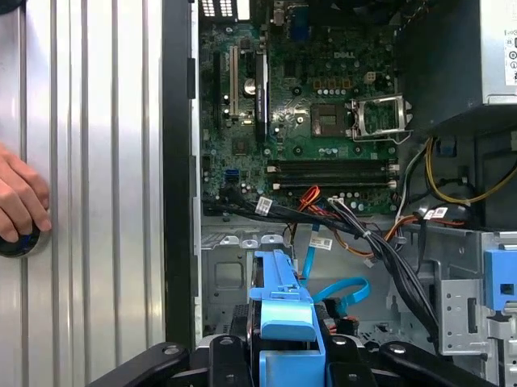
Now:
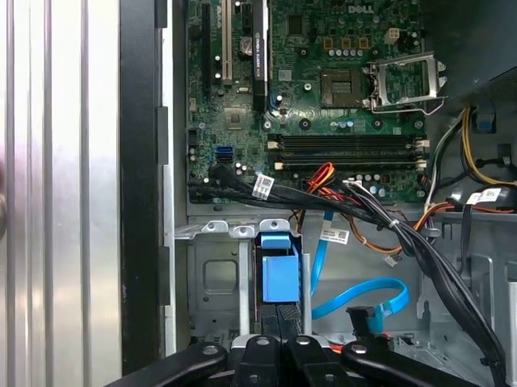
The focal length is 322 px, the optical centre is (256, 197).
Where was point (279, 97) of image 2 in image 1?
[276, 129]
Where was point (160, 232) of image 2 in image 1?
[191, 245]
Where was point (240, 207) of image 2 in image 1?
[244, 219]
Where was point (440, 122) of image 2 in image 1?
[411, 147]
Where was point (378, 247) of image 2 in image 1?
[358, 251]
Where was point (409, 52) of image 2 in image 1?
[384, 90]
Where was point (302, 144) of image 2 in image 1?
[295, 168]
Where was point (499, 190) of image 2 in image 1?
[446, 209]
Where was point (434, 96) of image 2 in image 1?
[402, 129]
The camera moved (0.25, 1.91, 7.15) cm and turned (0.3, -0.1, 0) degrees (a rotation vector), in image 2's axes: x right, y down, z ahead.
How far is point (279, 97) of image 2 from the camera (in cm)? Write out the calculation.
Match in image 1: (276, 129)
Lens distortion: small
With the camera's turn undone = (276, 129) rotated by (-0.3, 0.1, 0) degrees = (277, 131)
Shift in y = 131 − 97 = 34 px
Pixels from centre = 131 − 197 = -66 px
Depth = (focal length × move down − pixels from centre × move ahead) / shift = (322 × 1.91 − (-66) × 7.15) / 34 = (615.02 − (-471.9)) / 34 = 1086.92 / 34 = 32.0 cm
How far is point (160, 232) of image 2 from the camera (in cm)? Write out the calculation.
Match in image 1: (191, 245)
Lens distortion: small
With the camera's turn undone = (191, 245) rotated by (-0.3, 0.1, 0) degrees = (192, 247)
Shift in x = 192 − 160 = 32 px
Pixels from centre = 192 − 256 = -64 px
Depth = (focal length × move right − pixels from centre × move ahead) / shift = (322 × 0.25 − (-64) × 7.15) / 32 = (80.5 − (-457.6)) / 32 = 538.1 / 32 = 16.8 cm
